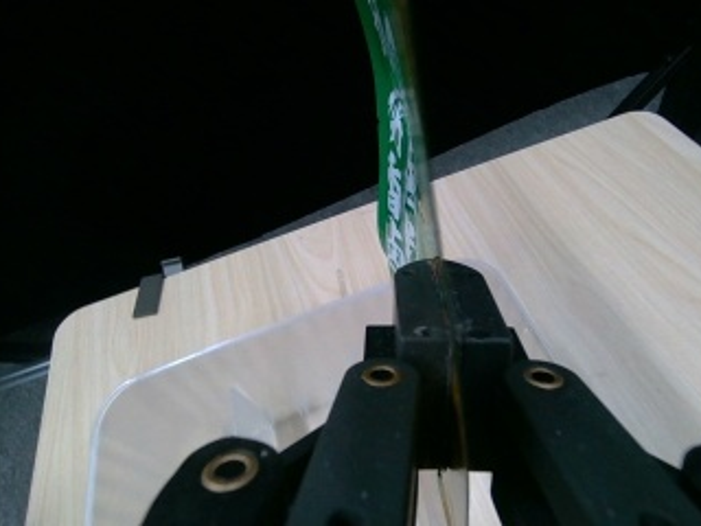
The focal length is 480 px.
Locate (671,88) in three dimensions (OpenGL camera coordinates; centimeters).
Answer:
(86.8, 47.2, -121.7)

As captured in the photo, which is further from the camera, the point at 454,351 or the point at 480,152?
the point at 480,152

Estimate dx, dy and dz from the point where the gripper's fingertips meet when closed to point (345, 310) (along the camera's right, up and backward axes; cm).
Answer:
(-2.0, -2.1, -17.1)

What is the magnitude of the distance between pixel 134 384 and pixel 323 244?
207 millimetres

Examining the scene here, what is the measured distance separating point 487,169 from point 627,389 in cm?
23.6

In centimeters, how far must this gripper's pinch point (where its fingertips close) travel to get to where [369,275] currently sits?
29.1

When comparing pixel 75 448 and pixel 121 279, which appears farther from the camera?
pixel 121 279

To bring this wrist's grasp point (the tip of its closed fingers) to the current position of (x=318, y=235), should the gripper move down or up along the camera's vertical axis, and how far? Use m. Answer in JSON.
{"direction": "up", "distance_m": 0.032}

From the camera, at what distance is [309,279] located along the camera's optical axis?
0.41 metres

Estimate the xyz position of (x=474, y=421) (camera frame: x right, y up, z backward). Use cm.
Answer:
(2.0, -2.6, -7.5)

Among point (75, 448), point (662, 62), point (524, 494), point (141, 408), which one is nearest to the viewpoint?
point (524, 494)

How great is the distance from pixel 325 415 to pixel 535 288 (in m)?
0.18

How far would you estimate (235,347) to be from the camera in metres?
0.28

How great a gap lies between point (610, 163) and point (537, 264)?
0.14 metres

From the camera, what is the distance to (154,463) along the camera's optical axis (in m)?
0.29

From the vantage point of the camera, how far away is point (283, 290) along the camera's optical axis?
1.356 feet

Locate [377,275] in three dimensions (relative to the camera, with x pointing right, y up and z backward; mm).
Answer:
(24, -10, -401)

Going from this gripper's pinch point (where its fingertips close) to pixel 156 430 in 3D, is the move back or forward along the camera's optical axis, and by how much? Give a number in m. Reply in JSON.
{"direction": "forward", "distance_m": 0.183}

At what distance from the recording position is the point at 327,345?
0.984ft

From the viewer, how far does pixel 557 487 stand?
5.1cm

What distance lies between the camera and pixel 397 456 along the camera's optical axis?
2.13 inches

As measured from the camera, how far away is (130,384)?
0.900 ft

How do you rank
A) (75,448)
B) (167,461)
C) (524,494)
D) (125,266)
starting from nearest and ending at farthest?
(524,494), (167,461), (75,448), (125,266)

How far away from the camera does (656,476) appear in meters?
0.05

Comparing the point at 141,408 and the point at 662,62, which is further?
the point at 662,62

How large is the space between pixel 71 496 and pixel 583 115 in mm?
1323

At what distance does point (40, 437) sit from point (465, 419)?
0.40 metres
